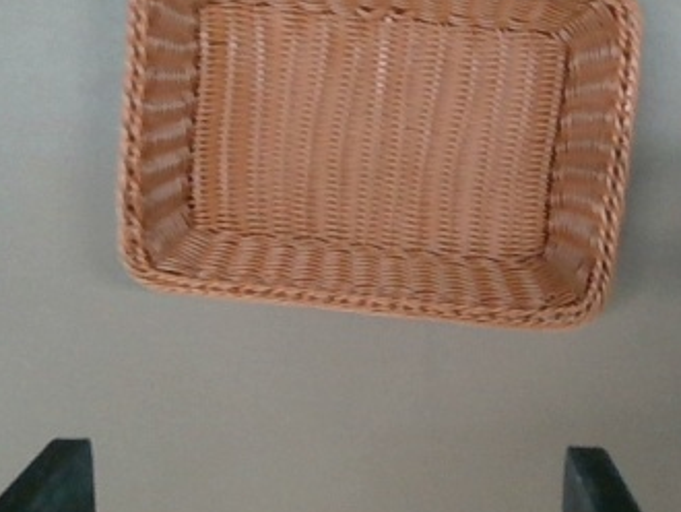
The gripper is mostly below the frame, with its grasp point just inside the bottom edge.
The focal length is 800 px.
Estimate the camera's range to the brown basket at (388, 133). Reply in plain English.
Approximately 60.1 centimetres.
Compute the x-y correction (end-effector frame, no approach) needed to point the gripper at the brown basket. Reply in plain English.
The move is 1.6 centimetres right and 6.5 centimetres up.
